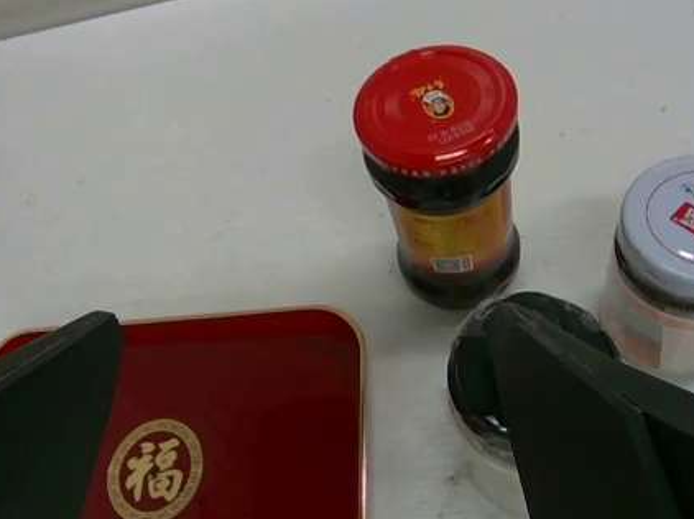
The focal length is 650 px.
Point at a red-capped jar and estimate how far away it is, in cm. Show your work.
Position in the image: (438, 130)
Edge pixels: (373, 178), (511, 176)
Apparent size = √((511 - 373)² + (178 - 176)²) = 138 px
Real size ≈ 5.7 cm
Distance = focal length · real size / apparent size = 650 · 5.7 / 138 = 26.8 cm
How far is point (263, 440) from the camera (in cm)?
34.0
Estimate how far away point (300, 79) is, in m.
0.485
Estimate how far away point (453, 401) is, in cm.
23.6
